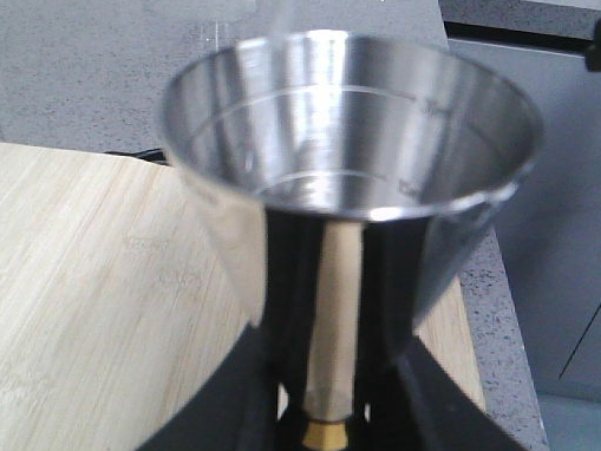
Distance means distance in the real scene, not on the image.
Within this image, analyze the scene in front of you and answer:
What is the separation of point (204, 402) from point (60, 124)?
347mm

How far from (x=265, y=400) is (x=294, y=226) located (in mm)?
37

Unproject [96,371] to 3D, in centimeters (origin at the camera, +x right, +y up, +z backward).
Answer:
(-7.6, -5.4, -22.8)

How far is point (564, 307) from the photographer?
1022mm

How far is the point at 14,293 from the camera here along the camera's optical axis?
0.25 m

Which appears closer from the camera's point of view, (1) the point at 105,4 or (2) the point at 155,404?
(2) the point at 155,404

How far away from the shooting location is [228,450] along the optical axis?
0.07 m

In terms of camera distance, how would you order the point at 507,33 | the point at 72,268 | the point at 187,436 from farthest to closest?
the point at 507,33
the point at 72,268
the point at 187,436

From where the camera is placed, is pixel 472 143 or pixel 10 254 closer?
pixel 472 143

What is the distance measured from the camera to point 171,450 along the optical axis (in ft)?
0.24

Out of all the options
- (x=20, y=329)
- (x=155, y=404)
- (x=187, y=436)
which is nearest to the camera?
(x=187, y=436)

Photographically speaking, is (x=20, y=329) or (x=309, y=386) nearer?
(x=309, y=386)

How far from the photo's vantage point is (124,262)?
0.890ft

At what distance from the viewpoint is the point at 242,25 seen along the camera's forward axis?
0.54 meters

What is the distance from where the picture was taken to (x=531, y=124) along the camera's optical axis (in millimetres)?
71

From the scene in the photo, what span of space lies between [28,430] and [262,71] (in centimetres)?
17.4

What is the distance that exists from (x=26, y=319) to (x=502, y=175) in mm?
221

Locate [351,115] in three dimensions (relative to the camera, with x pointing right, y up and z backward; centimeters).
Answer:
(0.8, 1.8, -9.2)

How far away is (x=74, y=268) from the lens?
267mm

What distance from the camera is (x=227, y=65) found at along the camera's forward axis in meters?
0.09

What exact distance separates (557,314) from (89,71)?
2.946 feet

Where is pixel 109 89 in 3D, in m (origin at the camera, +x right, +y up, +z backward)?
(-0.139, 0.100, -0.429)

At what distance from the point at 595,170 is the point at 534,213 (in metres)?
0.11
